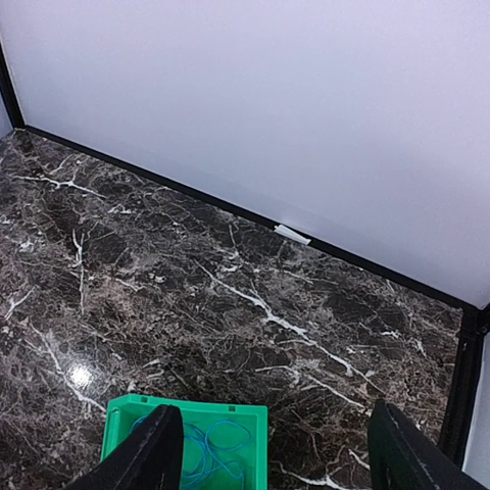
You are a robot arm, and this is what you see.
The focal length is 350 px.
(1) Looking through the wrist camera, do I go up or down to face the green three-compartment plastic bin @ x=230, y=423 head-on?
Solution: down
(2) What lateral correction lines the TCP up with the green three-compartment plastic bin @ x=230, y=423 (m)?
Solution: left: 0.049 m
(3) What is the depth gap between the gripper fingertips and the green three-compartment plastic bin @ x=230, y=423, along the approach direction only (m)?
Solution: 0.166 m
